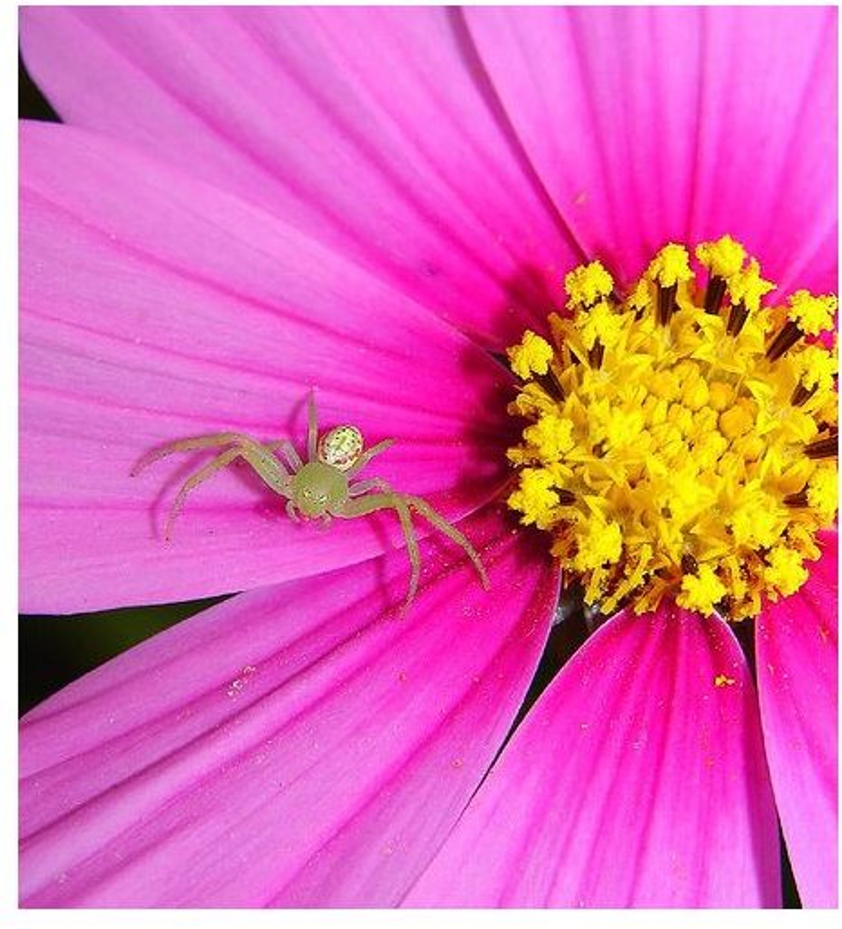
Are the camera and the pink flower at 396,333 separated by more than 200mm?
No.
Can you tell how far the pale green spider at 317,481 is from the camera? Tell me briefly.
It's roughly 82mm from the lens.
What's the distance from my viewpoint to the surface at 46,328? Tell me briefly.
Approximately 82mm.
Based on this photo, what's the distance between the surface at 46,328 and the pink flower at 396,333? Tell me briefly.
Roughly 13mm.
